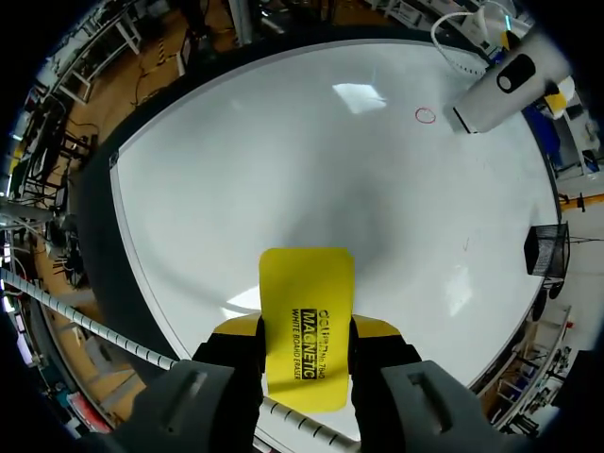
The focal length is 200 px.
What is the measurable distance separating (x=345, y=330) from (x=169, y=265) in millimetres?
169

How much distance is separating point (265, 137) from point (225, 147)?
40 mm

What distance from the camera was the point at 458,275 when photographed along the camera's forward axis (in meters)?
0.17

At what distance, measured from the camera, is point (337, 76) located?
0.18 m

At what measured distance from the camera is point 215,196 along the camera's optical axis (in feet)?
0.54

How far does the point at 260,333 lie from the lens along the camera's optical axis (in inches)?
3.36

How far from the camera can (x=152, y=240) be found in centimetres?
15.8

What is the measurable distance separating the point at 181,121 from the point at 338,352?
25.5 centimetres

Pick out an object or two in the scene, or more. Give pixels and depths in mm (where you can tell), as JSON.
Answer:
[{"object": "probe", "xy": [500, 87]}, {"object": "eraser", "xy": [307, 322], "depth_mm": 91}]

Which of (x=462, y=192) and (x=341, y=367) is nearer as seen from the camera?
(x=341, y=367)

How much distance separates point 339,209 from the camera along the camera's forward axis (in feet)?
0.56

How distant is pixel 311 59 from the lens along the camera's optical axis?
0.18 meters

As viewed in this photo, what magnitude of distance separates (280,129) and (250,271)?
133 millimetres

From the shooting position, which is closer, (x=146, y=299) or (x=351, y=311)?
(x=351, y=311)

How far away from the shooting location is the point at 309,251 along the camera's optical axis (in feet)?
0.32

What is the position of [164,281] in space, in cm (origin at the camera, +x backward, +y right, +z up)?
(-15.7, -14.2, -5.1)

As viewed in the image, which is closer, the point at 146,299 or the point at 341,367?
the point at 341,367

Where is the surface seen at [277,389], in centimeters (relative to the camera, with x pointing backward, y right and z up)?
(-8.6, -1.6, -9.0)
